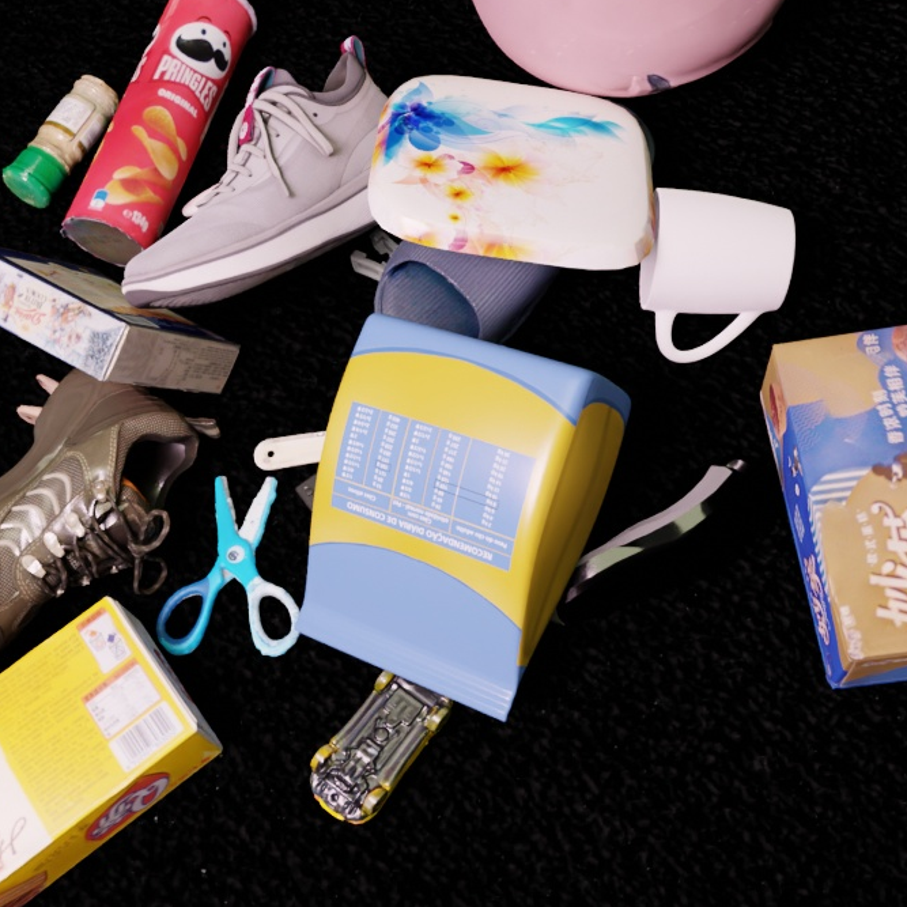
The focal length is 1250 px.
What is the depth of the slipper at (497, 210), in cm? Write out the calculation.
Edges: (370, 208), (657, 208)
Physical size across the line of sight: about 19.7 cm
Size in the image = 657 - 370 = 287 px
Distance from the camera = focal length * physical size / size in the image = 1250 * 19.7 / 287 = 85.8 cm
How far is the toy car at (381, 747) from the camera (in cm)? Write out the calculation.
Edges: (420, 686), (327, 812)
Physical size across the line of sight: about 9.4 cm
Size in the image = sqrt((420 - 327)^2 + (812 - 686)^2) = 157 px
Distance from the camera = focal length * physical size / size in the image = 1250 * 9.4 / 157 = 74.8 cm
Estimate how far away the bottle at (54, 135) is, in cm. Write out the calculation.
Edges: (109, 85), (16, 196)
Physical size across the line of sight: about 11.4 cm
Size in the image = sqrt((109 - 16)^2 + (196 - 85)^2) = 145 px
Distance from the camera = focal length * physical size / size in the image = 1250 * 11.4 / 145 = 98.3 cm
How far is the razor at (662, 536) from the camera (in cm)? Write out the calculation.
Edges: (564, 591), (750, 469)
Physical size across the line of sight: about 13.7 cm
Size in the image = sqrt((750 - 564)^2 + (591 - 469)^2) = 222 px
Distance from the camera = focal length * physical size / size in the image = 1250 * 13.7 / 222 = 77.1 cm
